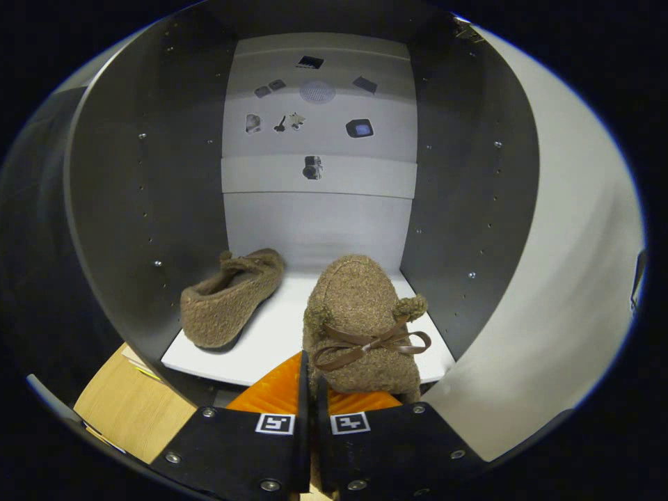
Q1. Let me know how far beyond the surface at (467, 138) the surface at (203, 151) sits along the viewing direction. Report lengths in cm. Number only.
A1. 7

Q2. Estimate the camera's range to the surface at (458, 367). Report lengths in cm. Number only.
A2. 17

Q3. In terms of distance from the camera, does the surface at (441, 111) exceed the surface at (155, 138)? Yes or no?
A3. yes

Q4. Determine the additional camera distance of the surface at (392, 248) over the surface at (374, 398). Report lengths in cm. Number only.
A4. 34

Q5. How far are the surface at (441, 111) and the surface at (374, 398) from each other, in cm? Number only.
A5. 37

